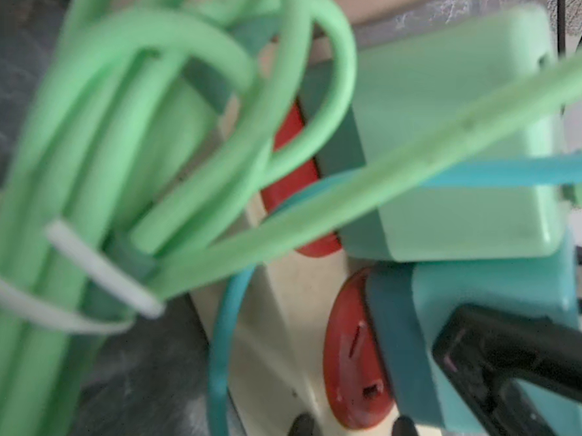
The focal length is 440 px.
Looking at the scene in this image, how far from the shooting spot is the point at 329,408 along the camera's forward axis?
10.5 cm

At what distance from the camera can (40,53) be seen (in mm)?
88

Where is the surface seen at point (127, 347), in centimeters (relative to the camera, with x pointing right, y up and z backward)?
(-3.3, -2.5, -9.9)

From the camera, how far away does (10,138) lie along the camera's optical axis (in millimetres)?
85

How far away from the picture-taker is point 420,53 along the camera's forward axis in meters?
0.083

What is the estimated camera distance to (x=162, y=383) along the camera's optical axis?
10.5 centimetres

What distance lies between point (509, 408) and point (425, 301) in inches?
1.14

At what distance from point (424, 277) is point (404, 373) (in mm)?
28

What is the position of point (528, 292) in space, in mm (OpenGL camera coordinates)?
(53, -16, -92)

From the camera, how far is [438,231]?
3.64 inches

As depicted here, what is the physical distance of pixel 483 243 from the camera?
8.9 cm

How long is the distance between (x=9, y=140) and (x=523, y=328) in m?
0.104

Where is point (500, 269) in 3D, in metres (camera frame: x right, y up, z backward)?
(0.048, -0.011, -0.094)

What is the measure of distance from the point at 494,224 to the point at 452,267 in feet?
0.055

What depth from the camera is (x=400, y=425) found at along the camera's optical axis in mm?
88

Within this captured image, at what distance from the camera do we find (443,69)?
82 millimetres
